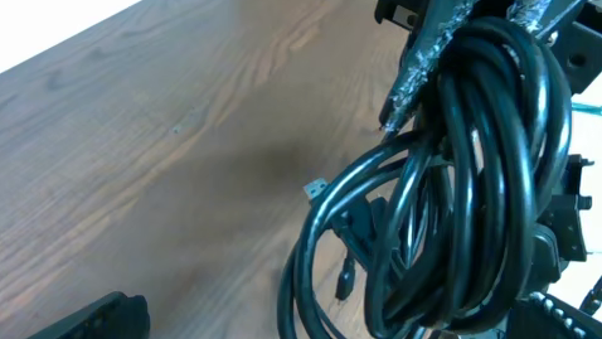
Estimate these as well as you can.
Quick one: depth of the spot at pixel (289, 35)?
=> 77cm
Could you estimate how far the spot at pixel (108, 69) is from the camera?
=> 68cm
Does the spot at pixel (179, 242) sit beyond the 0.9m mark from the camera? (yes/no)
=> no
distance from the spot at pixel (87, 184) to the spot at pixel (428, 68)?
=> 51cm
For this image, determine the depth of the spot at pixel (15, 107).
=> 61cm
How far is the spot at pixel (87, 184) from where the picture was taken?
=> 52cm
